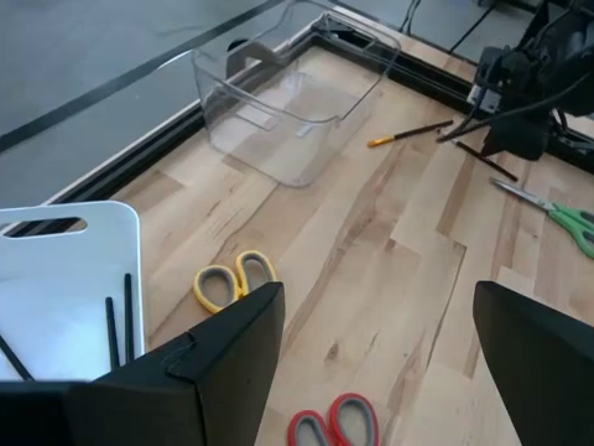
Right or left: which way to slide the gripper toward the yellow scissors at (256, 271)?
left

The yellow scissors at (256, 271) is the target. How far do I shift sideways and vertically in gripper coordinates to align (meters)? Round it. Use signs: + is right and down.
(-0.10, 0.12)

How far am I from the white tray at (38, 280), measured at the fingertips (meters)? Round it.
0.36

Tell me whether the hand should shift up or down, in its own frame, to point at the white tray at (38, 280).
down

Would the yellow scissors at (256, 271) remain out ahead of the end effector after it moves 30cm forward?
No

